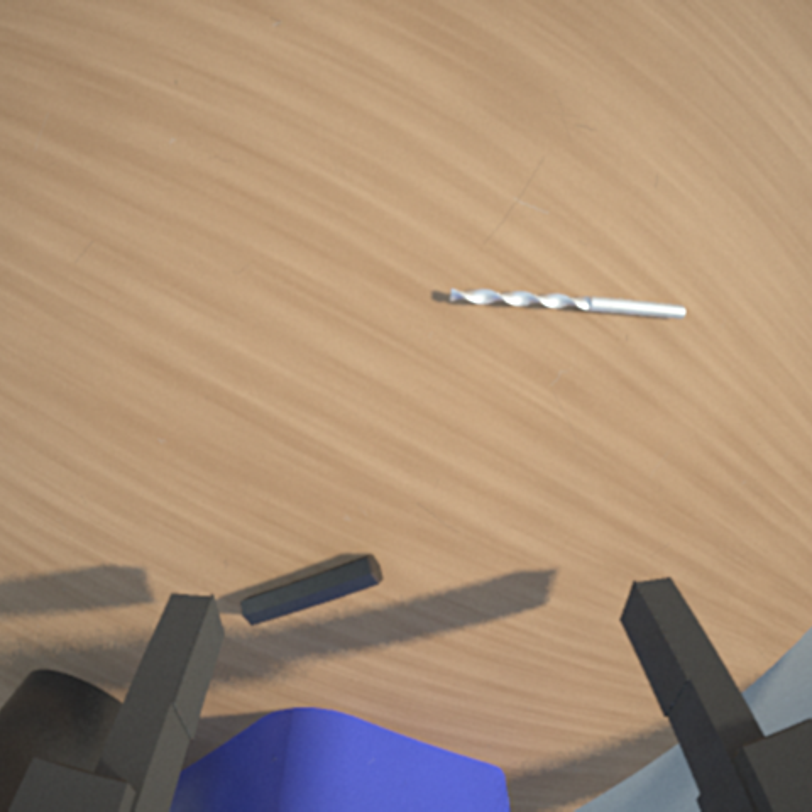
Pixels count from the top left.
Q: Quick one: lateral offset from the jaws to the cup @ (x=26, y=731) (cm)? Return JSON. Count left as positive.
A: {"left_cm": 13.6}
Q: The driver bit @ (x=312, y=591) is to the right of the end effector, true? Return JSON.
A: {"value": false}
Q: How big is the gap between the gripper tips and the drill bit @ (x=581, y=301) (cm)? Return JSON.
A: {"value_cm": 8.0}
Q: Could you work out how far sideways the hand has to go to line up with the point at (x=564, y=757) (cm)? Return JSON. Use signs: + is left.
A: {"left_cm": -7.1}
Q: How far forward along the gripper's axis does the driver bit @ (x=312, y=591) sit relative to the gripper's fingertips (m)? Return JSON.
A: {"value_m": 0.010}
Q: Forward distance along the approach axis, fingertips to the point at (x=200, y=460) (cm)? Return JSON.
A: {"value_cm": 1.6}
